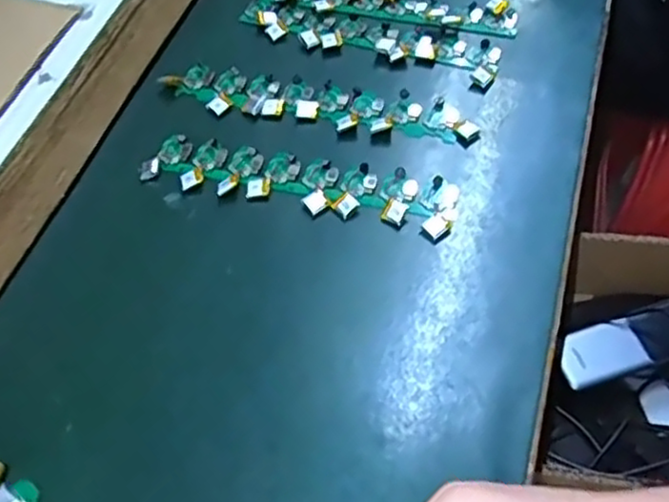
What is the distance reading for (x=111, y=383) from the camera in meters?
0.412

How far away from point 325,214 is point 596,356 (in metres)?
0.284

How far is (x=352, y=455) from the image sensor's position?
380 mm

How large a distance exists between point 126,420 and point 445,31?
15.16 inches

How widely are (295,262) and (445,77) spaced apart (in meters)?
0.199

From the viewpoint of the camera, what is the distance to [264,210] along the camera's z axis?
0.477m

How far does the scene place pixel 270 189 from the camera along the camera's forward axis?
0.483 m

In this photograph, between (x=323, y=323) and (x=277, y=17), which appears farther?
(x=277, y=17)

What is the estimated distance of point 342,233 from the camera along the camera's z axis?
46.1 cm

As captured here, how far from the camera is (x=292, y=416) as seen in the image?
396 millimetres

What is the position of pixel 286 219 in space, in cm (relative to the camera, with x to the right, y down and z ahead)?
(-3.3, -2.1, 47.1)

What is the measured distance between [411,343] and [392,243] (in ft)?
0.241

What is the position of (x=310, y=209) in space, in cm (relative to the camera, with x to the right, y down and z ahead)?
(-1.7, -2.8, 47.0)

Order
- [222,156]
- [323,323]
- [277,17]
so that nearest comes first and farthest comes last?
1. [323,323]
2. [222,156]
3. [277,17]

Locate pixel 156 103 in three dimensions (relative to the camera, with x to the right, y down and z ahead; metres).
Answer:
(-0.140, -0.116, 0.540)

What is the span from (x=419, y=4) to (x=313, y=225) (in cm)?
24.0

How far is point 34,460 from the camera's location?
1.262ft

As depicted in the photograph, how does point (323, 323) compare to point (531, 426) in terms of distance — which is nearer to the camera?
point (531, 426)

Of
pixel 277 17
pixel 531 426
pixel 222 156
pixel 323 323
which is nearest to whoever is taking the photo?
pixel 531 426

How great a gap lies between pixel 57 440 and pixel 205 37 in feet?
1.138

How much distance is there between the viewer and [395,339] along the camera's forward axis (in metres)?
0.417

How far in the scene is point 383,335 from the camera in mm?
419

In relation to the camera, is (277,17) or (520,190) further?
(277,17)
